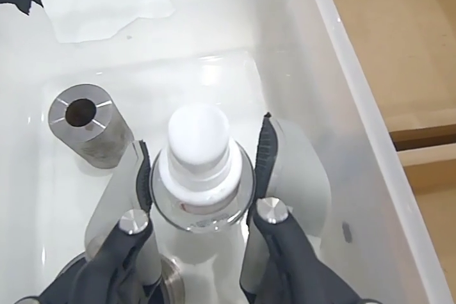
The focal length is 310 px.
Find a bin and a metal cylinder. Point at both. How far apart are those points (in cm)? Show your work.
Bin: at (325, 2), depth ≈ 13.8 cm
Metal cylinder: at (88, 128), depth ≈ 17.0 cm
Gap across the image ≈ 13.4 cm
Depth gap = 17.0 − 13.8 = 3.2 cm
Straight-line distance = √(gap across the image² + depth gap²) = √(13.4² + 3.2²) = 13.8 cm
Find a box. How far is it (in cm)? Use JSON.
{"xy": [421, 10], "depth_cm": 25.0}
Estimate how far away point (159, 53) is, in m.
0.233
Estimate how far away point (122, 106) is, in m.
0.229
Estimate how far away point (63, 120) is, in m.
0.171
